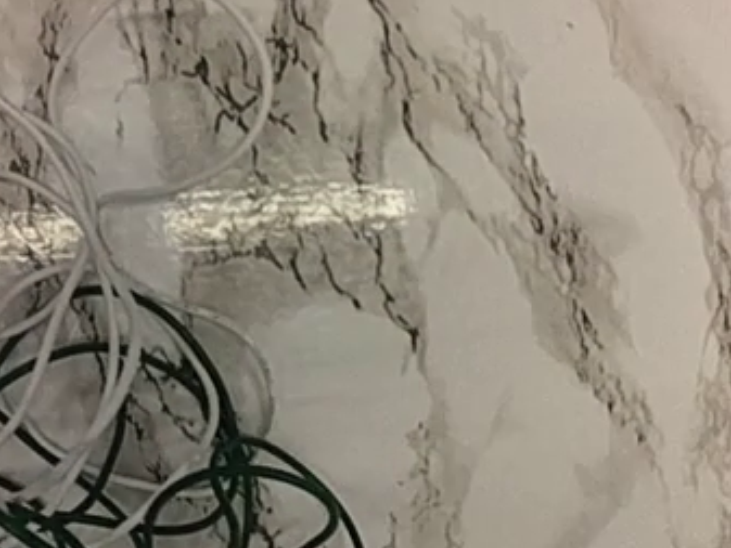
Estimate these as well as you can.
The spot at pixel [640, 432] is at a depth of 7.7 inches.
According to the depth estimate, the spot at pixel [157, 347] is 6.1 inches from the camera.
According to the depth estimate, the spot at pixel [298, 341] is 6.4 inches from the camera.
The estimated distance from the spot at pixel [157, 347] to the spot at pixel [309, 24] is 3.1 inches.
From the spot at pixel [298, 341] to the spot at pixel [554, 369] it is 2.6 inches.
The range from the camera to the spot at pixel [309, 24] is 6.3 inches.
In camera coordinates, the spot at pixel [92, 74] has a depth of 5.7 inches.
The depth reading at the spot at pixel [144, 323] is 6.0 inches.
